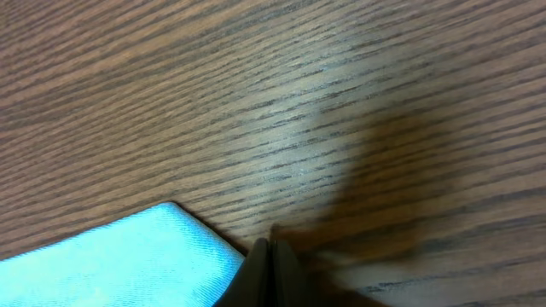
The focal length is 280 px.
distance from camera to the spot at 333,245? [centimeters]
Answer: 10.1
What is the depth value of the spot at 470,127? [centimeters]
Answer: 8.7
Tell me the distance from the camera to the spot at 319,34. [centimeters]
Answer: 9.7
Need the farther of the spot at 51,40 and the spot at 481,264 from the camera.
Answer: spot at 51,40
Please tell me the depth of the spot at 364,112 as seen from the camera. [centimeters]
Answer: 9.5
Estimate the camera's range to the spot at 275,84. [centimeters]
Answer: 10.2
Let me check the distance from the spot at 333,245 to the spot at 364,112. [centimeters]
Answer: 4.9
